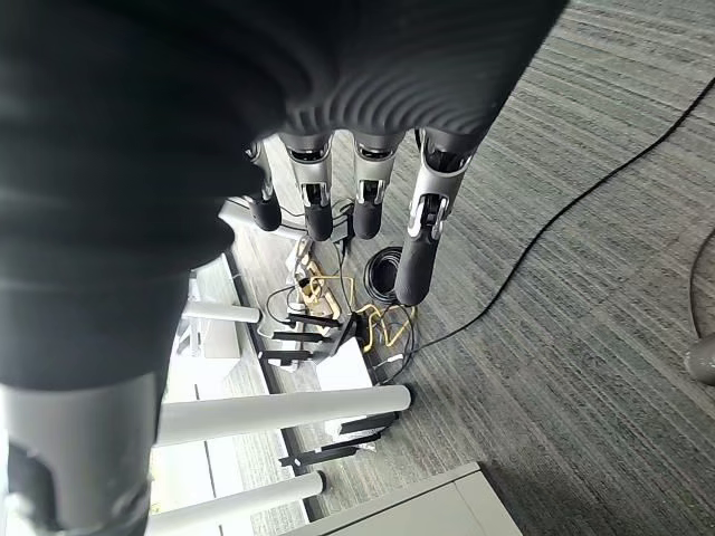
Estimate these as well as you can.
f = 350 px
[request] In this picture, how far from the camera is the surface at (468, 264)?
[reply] 75.6 centimetres.
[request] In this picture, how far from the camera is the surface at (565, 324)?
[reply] 60.3 centimetres.
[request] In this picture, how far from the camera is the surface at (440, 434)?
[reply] 74.4 centimetres.
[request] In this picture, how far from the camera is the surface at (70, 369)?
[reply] 5.0 centimetres.
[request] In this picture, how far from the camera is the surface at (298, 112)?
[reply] 6.6 centimetres.
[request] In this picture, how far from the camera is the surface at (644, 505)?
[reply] 49.2 centimetres.
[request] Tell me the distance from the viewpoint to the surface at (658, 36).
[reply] 56.4 centimetres.
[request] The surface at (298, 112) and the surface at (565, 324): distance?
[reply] 67.2 centimetres.
